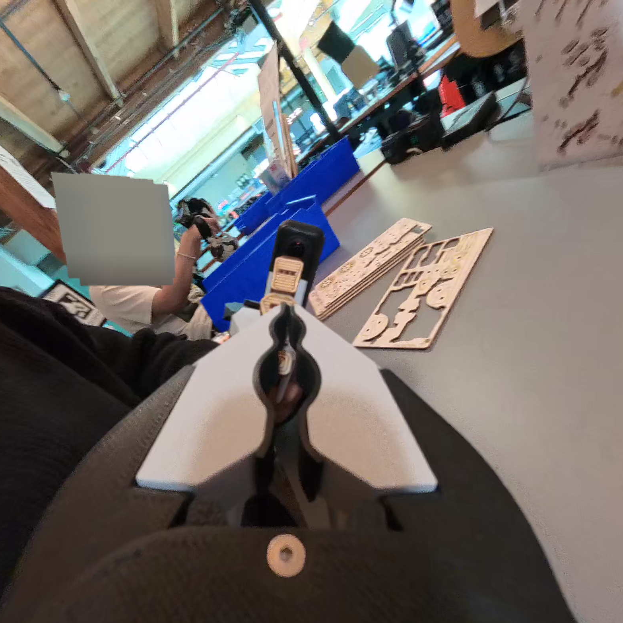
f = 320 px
Depth estimate for the surface at [349, 55], please. (Unit: cm)
Answer: 253.4 centimetres
Please verify whether the lens is less than 11 centimetres from the surface at [217, 495]. Answer yes or no.
Answer: Yes
Distance from the surface at [441, 87] to the surface at [406, 584], in cm?
Answer: 304.7 centimetres
For this image, determine the depth of the surface at [256, 427]. (Unit: cm)
Answer: 7.3 centimetres
Say the depth of the surface at [441, 87]. (Unit: cm)
Answer: 248.4 centimetres
What's the distance from my viewpoint to the surface at [14, 120], in cm?
Answer: 363.6 centimetres
Please tell me the depth of the surface at [511, 234] as seen from the camera. (Unit: cm)
Answer: 32.6 centimetres
Is the surface at [406, 584] more than 9 centimetres from where the picture was taken? Answer yes or no.
Answer: No
